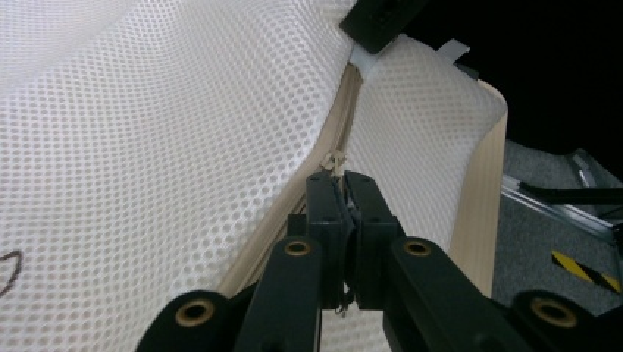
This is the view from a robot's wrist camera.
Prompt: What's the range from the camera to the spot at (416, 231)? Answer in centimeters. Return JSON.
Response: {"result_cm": 15.4}

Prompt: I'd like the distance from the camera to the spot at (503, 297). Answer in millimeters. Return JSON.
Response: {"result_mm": 893}

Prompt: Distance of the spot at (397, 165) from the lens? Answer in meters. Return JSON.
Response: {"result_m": 0.162}

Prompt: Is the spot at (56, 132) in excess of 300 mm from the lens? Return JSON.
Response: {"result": false}

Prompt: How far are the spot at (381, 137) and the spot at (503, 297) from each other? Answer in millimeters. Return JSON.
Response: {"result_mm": 960}

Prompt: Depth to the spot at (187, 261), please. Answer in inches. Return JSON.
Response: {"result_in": 3.8}

